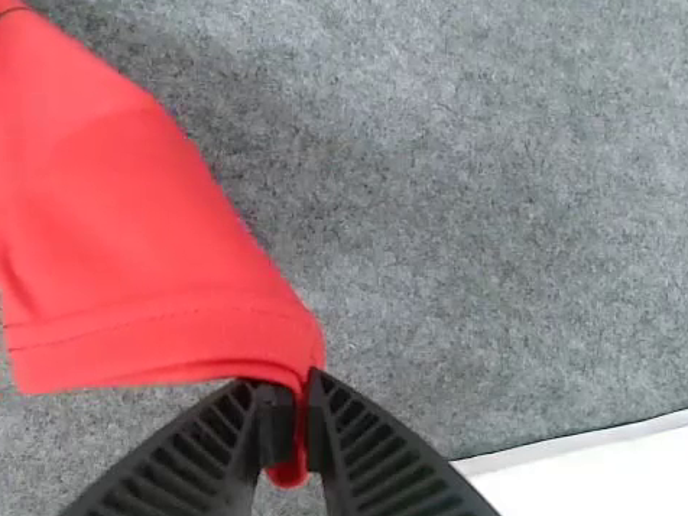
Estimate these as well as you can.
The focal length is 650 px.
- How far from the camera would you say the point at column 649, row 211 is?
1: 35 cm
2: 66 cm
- 1
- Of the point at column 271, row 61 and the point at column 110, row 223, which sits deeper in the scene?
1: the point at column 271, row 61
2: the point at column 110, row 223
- 1
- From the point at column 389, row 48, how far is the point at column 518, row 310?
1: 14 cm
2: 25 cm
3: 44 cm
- 1
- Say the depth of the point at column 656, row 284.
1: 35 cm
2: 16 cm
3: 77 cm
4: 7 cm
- 1
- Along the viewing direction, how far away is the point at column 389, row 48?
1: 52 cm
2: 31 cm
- 2
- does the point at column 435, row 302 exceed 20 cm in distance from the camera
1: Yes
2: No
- 1
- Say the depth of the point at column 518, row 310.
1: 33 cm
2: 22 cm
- 1
